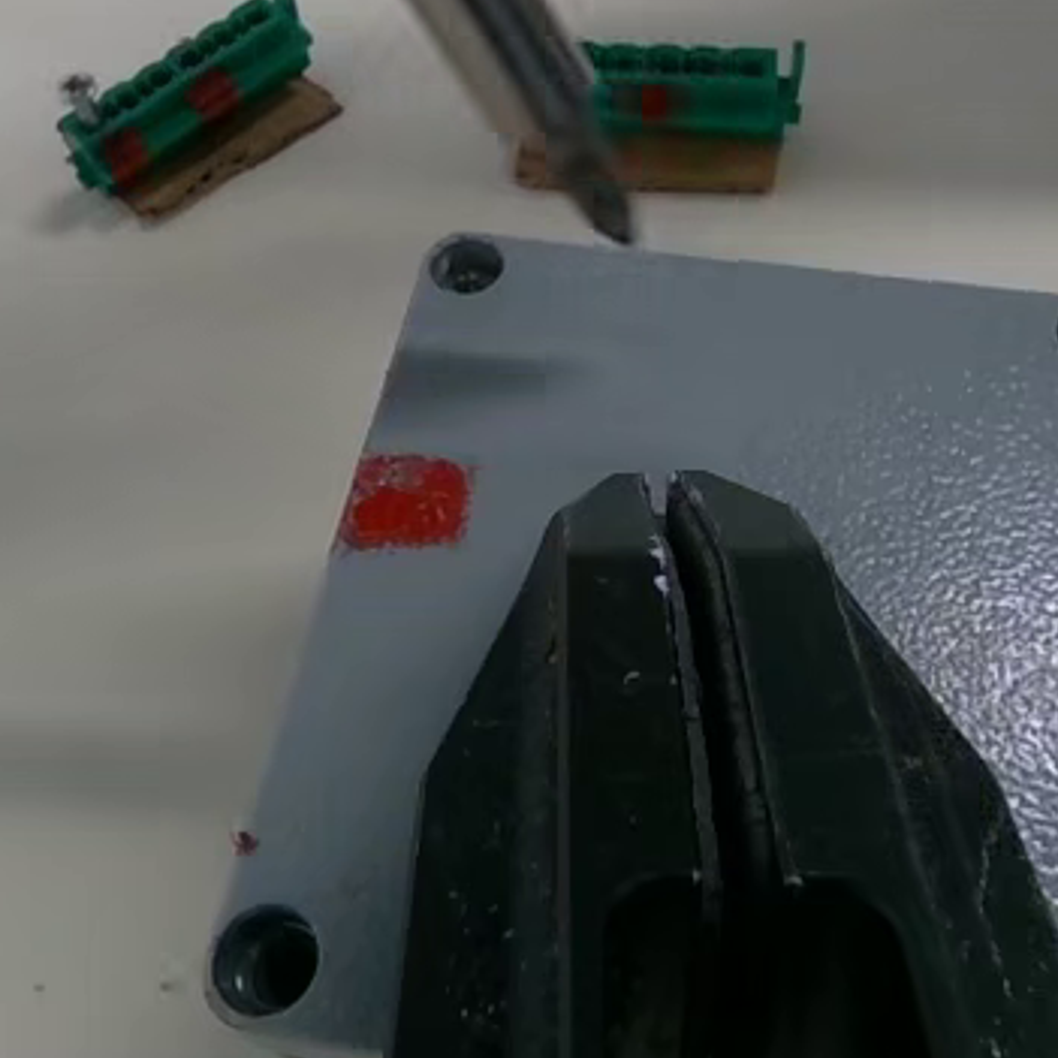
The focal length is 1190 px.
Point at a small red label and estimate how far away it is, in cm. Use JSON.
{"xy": [408, 498], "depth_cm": 10.5}
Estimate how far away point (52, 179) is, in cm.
20.6
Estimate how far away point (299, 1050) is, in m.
0.081
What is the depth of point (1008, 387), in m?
0.111
